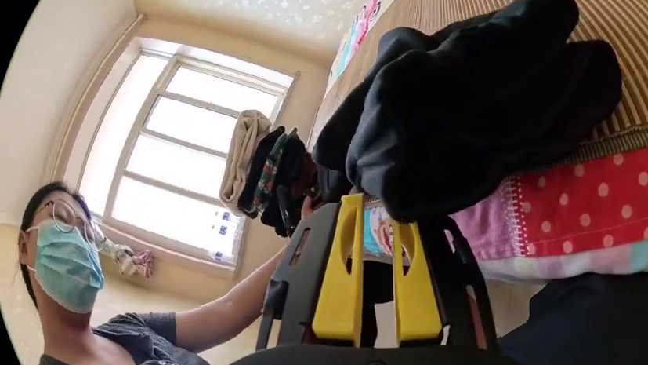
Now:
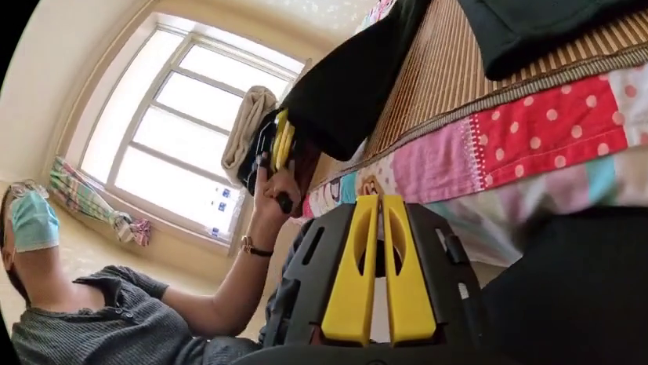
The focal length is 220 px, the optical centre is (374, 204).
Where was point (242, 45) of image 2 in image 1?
[228, 64]
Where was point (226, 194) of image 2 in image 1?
[226, 217]
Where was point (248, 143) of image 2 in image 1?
[246, 171]
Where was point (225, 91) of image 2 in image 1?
[214, 111]
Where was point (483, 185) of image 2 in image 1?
[524, 252]
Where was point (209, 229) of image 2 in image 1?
[212, 254]
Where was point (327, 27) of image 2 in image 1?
[312, 38]
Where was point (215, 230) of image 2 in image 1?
[219, 254]
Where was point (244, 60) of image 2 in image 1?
[231, 78]
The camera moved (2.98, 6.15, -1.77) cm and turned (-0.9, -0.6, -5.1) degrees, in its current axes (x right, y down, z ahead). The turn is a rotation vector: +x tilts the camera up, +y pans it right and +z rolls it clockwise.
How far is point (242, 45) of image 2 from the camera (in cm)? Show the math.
Match in image 1: (228, 64)
Lens distortion: too large to triangulate
Depth by eye ≈ 170.8 cm
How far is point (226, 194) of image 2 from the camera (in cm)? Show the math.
Match in image 1: (226, 217)
Lens distortion: too large to triangulate
Depth by eye ≈ 174.0 cm
